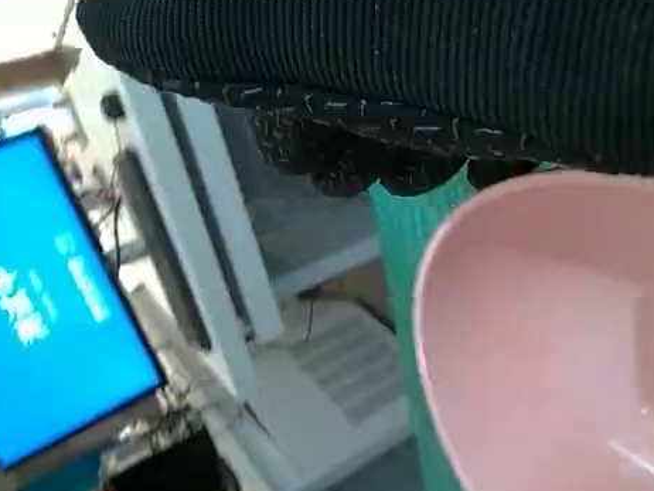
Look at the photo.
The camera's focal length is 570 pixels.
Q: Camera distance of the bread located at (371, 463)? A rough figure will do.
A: Can't see any bread
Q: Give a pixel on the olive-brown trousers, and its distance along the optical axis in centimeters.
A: Olive-brown trousers not found
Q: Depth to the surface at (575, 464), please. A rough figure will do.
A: 17 cm
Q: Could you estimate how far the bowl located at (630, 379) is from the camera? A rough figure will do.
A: 17 cm
